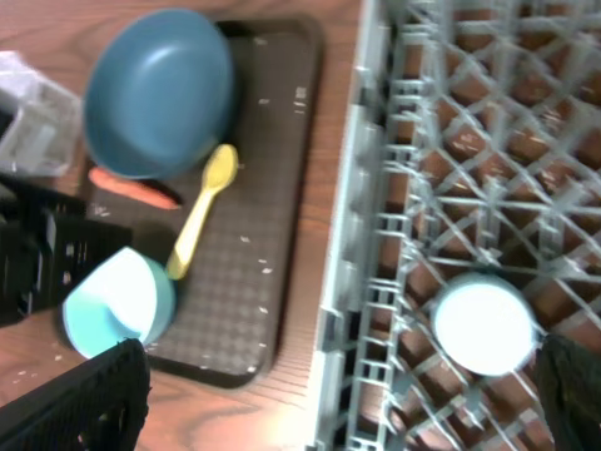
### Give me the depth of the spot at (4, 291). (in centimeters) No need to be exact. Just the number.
25

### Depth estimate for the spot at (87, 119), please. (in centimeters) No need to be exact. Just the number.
49

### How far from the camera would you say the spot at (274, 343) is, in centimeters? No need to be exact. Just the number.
41

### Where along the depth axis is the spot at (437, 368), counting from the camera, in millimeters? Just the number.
351

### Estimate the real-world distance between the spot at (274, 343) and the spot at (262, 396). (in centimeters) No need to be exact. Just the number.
5

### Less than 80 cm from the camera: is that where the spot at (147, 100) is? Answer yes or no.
yes

